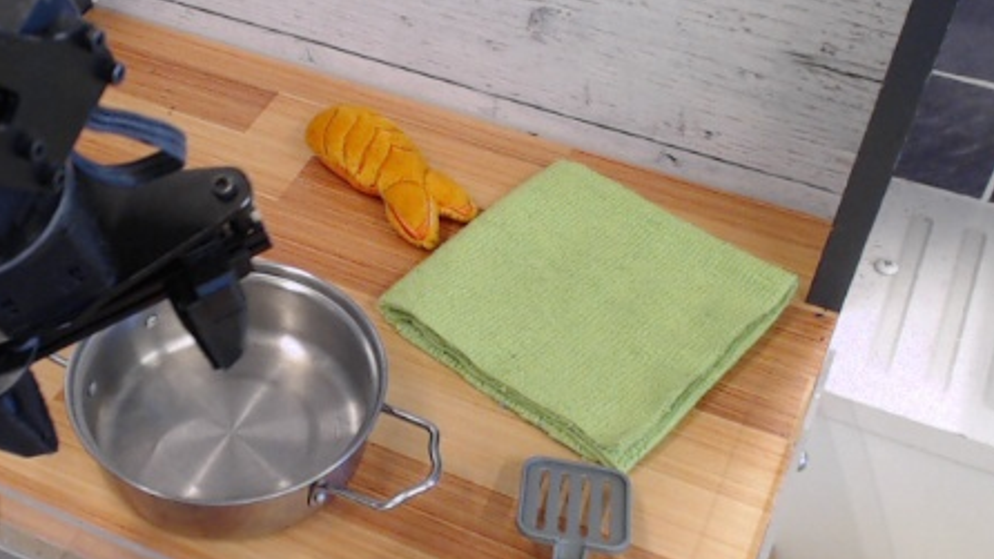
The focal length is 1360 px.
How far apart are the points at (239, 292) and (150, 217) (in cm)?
3.1
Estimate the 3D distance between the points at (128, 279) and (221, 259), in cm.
2.5
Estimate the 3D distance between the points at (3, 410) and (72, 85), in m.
0.11
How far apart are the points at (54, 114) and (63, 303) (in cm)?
6.6
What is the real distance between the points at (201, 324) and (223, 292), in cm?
1.3
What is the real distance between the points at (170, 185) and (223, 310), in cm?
3.6
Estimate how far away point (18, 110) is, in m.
0.24
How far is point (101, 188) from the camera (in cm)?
31.9
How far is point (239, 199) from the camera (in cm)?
31.2
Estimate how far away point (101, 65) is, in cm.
25.9
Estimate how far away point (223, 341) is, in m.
0.35
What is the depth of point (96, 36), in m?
0.25
